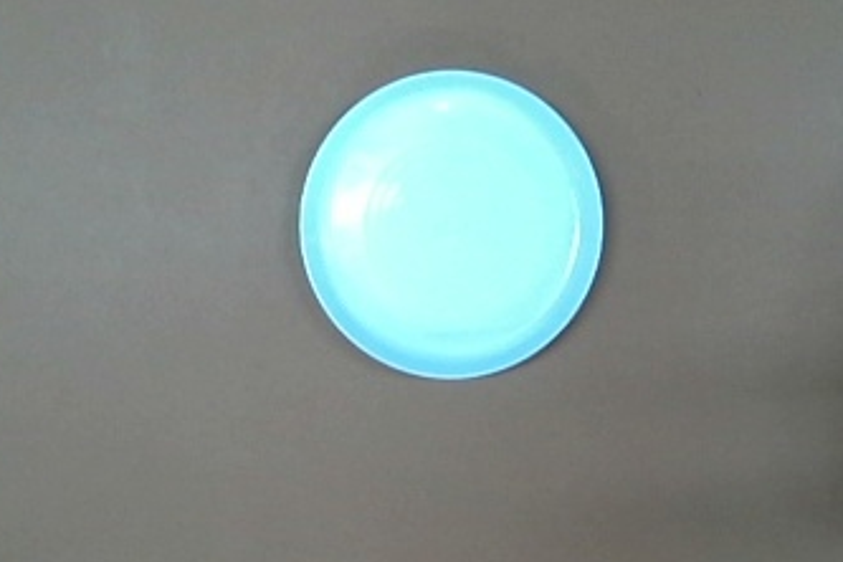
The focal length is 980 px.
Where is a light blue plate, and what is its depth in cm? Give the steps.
Pixel: (451, 198)
Edges: (451, 72), (451, 378)
Apparent size = 378 - 72 = 306 px
Physical size ~ 18.6 cm
Depth = focal length * physical size / apparent size = 980 * 18.6 / 306 = 59.6 cm
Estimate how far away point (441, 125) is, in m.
0.600
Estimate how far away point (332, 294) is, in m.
0.613
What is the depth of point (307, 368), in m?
0.634
